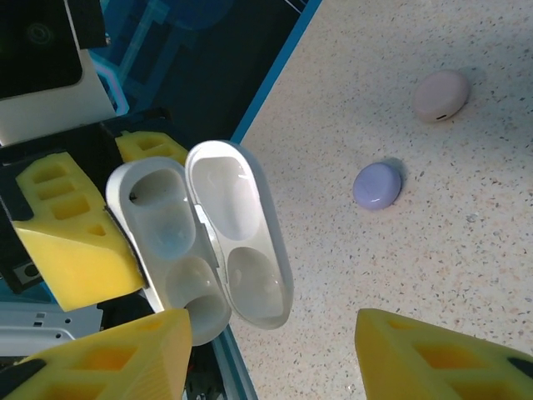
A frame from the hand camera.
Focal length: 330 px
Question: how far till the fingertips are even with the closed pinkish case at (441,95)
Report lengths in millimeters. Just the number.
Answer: 237

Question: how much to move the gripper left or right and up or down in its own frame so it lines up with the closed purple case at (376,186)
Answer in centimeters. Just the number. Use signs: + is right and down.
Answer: [10.2, 5.1]

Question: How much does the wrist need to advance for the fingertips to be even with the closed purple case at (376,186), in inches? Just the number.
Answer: 8.6

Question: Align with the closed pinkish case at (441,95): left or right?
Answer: right

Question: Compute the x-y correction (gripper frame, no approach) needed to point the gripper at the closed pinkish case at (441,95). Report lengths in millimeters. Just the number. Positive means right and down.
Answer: [154, -31]

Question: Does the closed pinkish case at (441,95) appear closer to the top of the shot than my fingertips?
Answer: yes

